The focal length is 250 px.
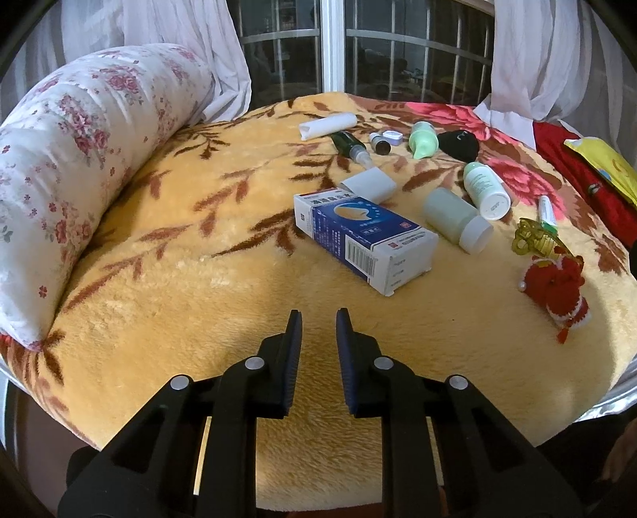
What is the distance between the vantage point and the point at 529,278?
0.14 m

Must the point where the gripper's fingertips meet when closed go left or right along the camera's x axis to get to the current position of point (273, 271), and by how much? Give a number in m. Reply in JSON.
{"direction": "left", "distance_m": 0.034}

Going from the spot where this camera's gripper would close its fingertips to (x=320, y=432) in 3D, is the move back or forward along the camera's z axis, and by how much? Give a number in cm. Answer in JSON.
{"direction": "back", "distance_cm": 3.4}

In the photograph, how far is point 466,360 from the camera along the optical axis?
0.11 m

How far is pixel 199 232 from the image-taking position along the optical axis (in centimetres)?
21.9

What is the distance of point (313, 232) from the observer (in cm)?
19.5

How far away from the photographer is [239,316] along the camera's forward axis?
143 millimetres

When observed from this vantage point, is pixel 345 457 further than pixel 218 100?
No

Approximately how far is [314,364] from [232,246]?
13.0 cm

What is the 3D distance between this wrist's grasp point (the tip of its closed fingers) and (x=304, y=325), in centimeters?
1.3

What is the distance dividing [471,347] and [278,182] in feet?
0.82

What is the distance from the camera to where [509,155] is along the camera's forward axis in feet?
1.26

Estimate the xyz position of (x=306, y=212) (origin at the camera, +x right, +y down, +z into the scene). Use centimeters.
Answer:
(-1.1, -3.7, 19.5)

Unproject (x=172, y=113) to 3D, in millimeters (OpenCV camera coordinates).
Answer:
(-269, -264, 327)

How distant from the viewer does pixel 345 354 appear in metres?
0.09

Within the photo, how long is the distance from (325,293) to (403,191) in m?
0.18

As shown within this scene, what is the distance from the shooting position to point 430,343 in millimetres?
123

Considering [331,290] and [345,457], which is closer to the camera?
[345,457]

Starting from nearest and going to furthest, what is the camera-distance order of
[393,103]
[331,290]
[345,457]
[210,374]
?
[345,457], [210,374], [331,290], [393,103]

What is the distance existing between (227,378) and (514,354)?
15.8 centimetres

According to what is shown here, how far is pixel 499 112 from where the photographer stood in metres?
0.44

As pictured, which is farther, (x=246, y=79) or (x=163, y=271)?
(x=246, y=79)

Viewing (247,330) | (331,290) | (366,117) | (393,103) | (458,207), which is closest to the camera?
(247,330)

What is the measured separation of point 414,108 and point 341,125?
288 millimetres

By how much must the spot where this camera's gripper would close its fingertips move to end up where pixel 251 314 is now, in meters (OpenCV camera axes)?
(-0.042, 0.000, 0.014)

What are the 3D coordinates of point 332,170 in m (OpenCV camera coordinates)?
(0.015, -0.110, 0.291)

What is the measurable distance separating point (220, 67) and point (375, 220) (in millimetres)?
594
